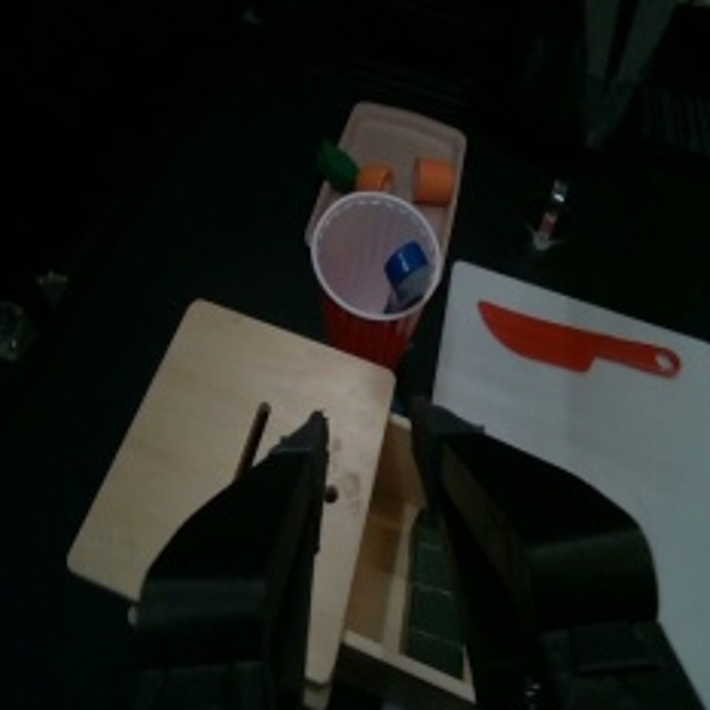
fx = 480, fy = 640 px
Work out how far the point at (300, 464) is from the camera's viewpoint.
10.7 cm
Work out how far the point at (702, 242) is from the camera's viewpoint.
59.7 cm
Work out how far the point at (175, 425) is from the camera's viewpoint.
29.1 cm
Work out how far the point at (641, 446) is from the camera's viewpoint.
45.3 cm
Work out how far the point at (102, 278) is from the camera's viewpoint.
49.3 cm
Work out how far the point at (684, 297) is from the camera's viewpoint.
55.1 cm
